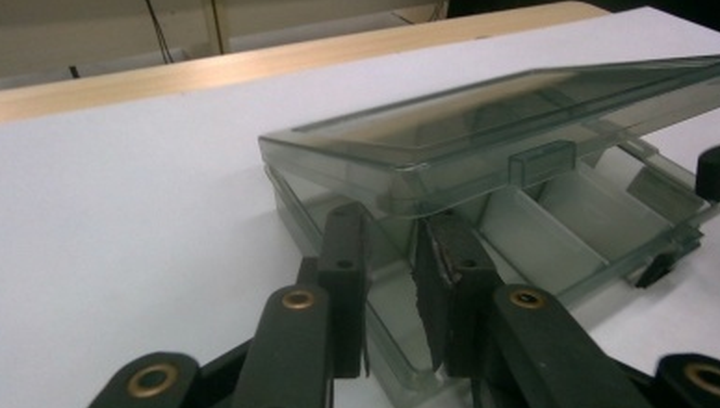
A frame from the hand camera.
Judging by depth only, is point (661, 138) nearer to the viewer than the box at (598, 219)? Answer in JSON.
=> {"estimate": false}
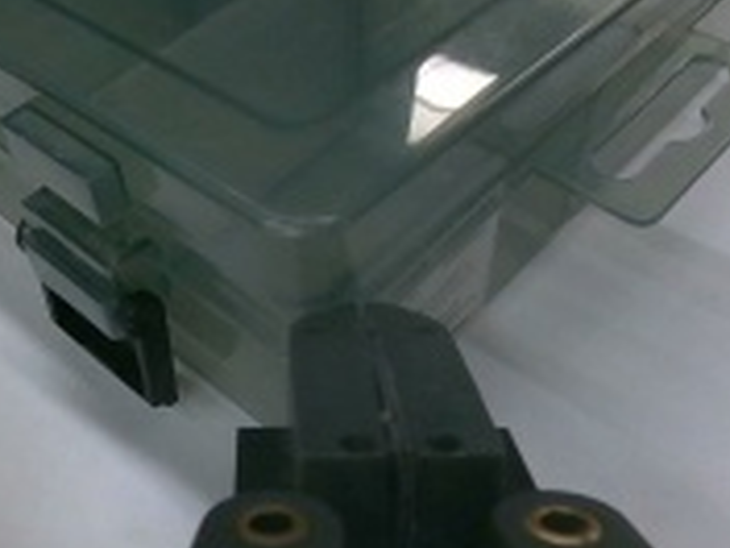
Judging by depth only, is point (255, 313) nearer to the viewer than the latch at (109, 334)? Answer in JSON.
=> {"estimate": true}
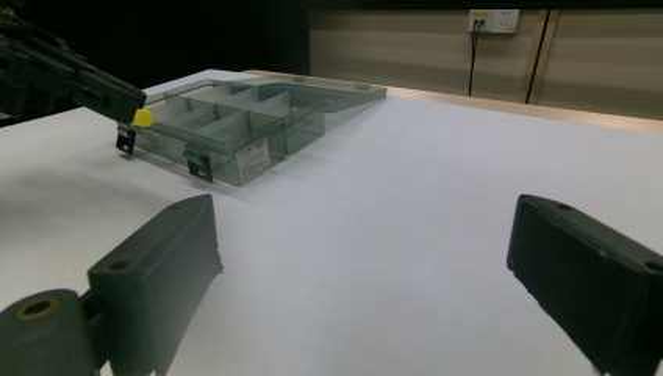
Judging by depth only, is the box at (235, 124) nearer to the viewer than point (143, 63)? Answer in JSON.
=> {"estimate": true}
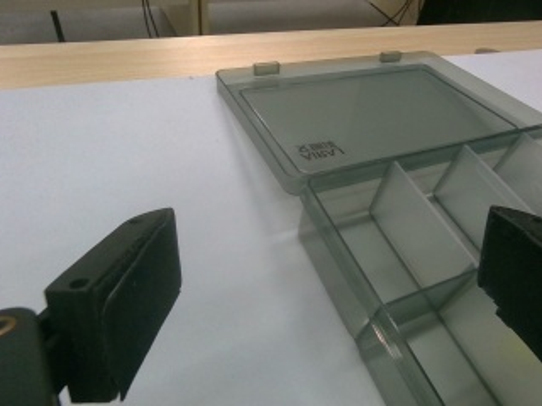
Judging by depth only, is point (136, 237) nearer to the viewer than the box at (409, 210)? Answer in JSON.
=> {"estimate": true}
